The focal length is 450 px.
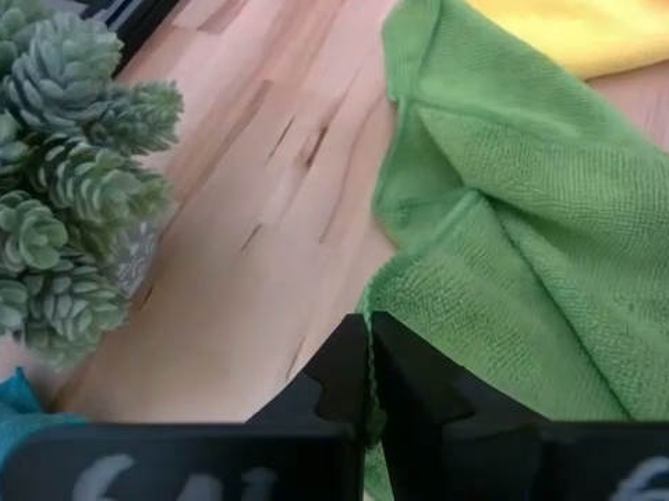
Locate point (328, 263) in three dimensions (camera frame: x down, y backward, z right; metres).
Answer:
(0.006, -0.207, -0.003)

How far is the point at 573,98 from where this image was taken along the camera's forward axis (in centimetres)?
19.8

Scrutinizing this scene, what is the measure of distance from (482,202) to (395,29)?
12.7 centimetres

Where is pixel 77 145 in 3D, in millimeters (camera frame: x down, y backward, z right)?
(-29, -123, -71)

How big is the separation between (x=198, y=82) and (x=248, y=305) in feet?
0.490

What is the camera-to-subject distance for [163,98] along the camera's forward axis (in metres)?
0.172

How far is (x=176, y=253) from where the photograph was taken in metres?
0.220

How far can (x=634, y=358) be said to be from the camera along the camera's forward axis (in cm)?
15.7

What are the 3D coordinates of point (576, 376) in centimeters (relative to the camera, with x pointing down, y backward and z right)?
(4.6, -16.4, 8.7)

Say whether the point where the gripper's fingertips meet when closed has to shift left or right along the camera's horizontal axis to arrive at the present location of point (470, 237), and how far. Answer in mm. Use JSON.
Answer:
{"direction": "right", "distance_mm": 45}

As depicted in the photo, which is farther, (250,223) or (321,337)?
(250,223)

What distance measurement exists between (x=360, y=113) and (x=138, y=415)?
18.2 centimetres

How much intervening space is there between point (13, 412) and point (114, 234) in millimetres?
100

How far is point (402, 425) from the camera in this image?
7.6cm

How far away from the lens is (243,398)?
18.5 cm

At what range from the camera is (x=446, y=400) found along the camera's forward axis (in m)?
0.064

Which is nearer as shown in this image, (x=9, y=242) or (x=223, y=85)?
(x=9, y=242)

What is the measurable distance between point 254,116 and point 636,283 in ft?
0.651

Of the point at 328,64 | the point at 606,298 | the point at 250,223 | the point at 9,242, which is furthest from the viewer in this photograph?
the point at 328,64

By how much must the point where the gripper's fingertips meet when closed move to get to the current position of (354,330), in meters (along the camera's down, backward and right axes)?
(-0.004, 0.016, -0.003)

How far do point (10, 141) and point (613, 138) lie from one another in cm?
20.9

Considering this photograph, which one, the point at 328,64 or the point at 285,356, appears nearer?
the point at 285,356

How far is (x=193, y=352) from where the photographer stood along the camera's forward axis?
197mm

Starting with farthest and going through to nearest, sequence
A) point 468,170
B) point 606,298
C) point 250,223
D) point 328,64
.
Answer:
1. point 328,64
2. point 250,223
3. point 468,170
4. point 606,298

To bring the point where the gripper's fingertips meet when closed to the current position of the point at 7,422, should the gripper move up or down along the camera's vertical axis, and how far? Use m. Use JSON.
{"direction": "down", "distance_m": 0.045}

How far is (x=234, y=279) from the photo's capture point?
0.690ft

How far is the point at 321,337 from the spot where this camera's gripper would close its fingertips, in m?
0.086
